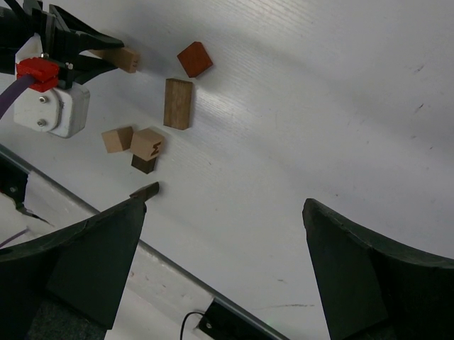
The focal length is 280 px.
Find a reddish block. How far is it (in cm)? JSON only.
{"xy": [194, 59], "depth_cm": 31.8}
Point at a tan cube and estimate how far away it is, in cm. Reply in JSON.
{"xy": [147, 142], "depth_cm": 36.5}
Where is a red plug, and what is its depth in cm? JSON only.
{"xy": [43, 70], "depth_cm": 18.8}
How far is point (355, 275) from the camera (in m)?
0.085
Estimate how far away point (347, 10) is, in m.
0.264
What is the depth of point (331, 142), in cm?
31.1
